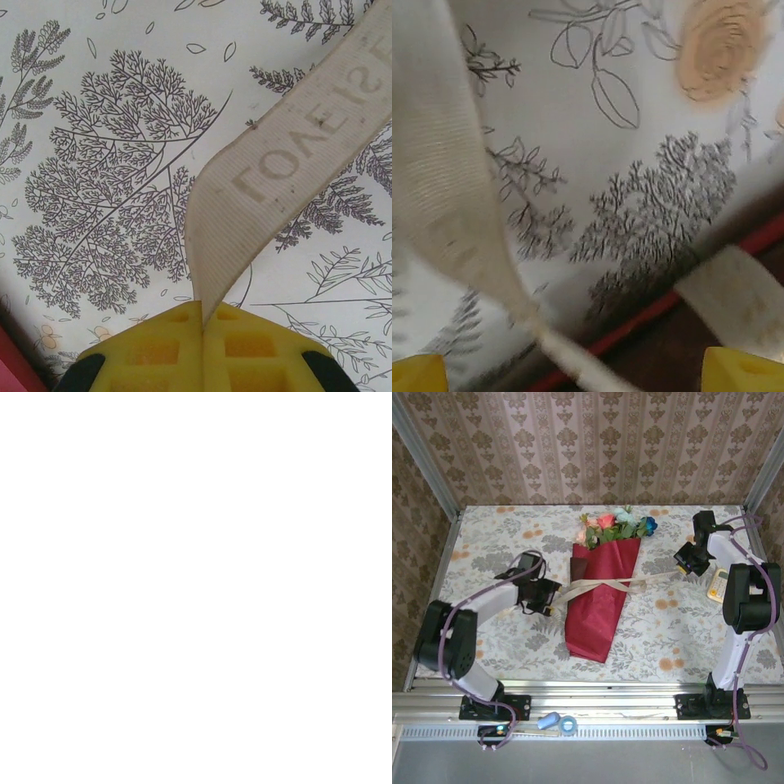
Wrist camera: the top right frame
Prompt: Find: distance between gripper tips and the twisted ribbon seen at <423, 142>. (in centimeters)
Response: Distance is 5.7 cm.

